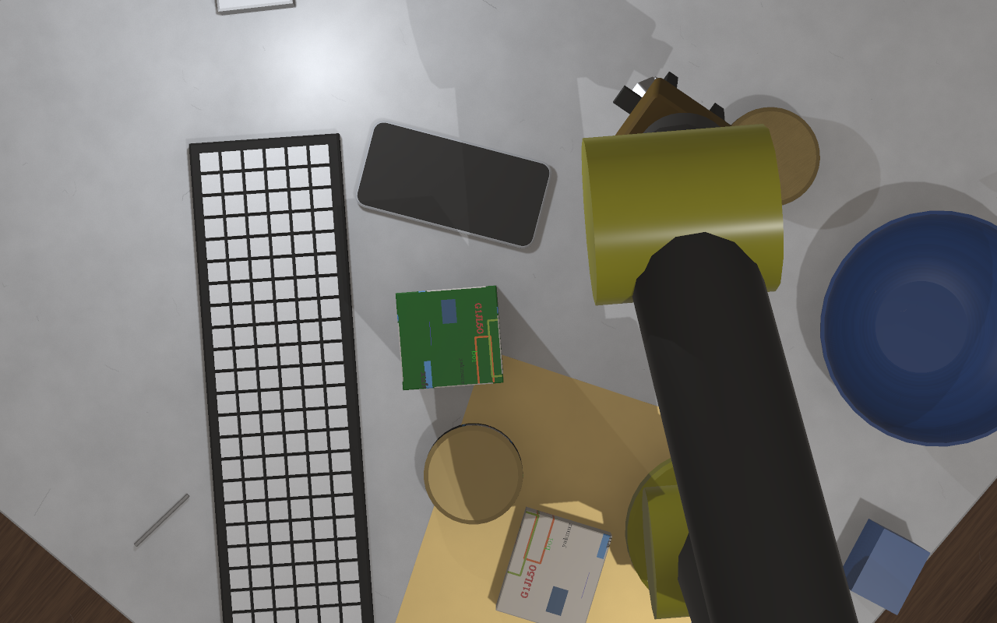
distance from camera to the keyboard at (281, 380): 5.2 ft
proximity winner the surface at (951, 213) vs the surface at (692, 306): The surface at (692, 306)
the surface at (833, 212) distance from viewpoint: 5.3 ft
distance camera to the block at (883, 566): 5.1 ft
depth of the bowl at (917, 329): 5.3 ft
measured distance the bowl at (917, 329) to the keyboard at (281, 380): 1.8 ft
sensor-to-surface at (353, 326) distance: 5.3 ft
